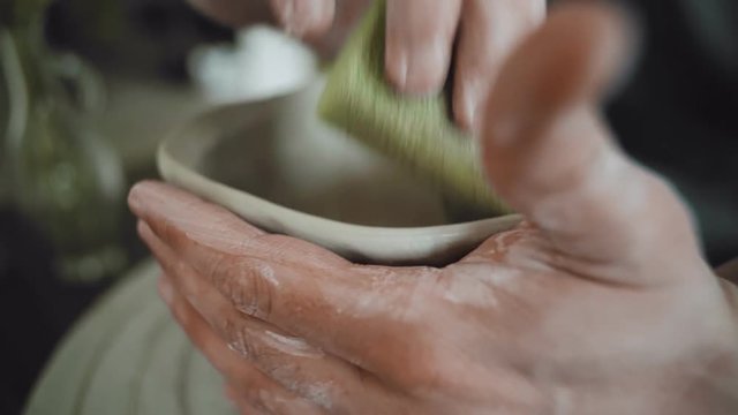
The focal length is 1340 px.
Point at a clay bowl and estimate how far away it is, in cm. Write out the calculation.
Pixel: (317, 182)
Edge pixels: (175, 130), (476, 244)
Size in the image = sqrt((476 - 175)^2 + (244 - 130)^2) = 322 px
True size ≈ 9.5 cm
Distance = focal length * true size / size in the image = 1340 * 9.5 / 322 = 39.5 cm
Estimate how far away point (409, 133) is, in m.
0.338
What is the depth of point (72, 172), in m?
0.573
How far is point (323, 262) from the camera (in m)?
0.304
